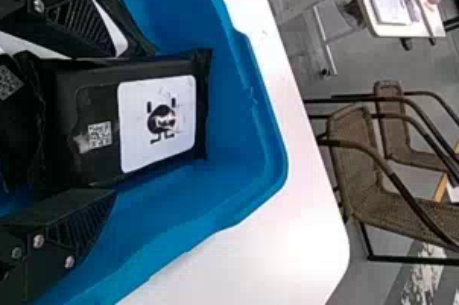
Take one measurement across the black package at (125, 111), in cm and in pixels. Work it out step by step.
Physical span ≈ 6.5 cm
Edge pixels: (122, 63), (130, 173)
Apparent span = √((130 − 122)² + (173 − 63)²) = 110 px
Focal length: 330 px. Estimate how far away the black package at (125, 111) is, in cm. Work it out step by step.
Distance from the camera = focal length × physical span / apparent span = 330 × 6.5 / 110 = 19.5 cm
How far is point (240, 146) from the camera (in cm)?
25.7
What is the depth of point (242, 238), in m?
0.31
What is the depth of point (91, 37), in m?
0.15
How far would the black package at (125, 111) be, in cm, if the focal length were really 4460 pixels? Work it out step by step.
Distance from the camera = focal length × physical span / apparent span = 4460 × 6.5 / 110 = 263.5 cm
